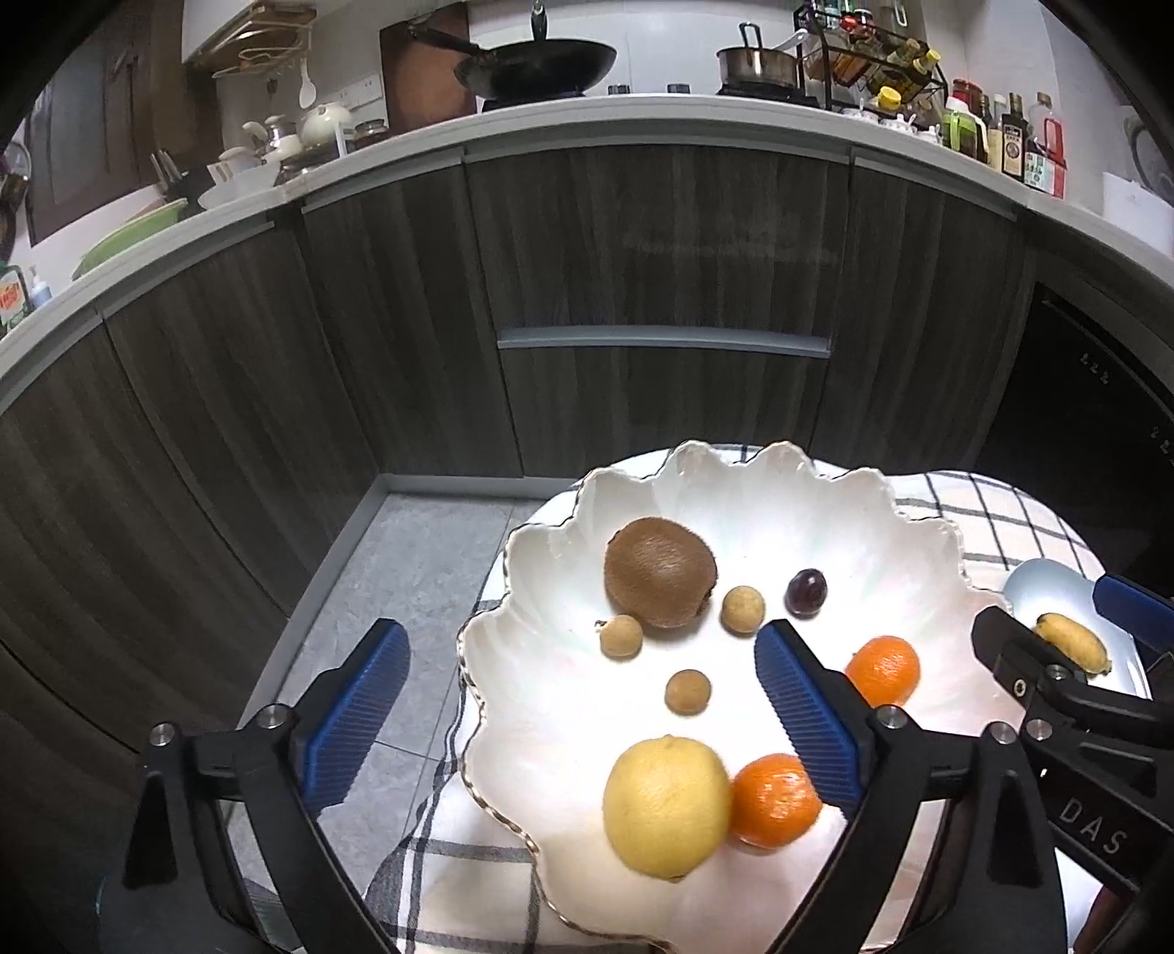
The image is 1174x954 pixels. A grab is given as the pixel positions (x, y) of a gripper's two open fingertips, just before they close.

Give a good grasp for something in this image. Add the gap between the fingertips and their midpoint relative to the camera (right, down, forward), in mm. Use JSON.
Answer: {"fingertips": [[646, 690], [727, 703]], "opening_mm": 45, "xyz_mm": [56, 105, 218]}

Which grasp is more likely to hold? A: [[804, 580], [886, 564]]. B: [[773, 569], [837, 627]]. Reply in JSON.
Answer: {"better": "B", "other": "finger_hits_object"}

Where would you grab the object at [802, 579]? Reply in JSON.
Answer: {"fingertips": [[754, 607], [850, 589]]}

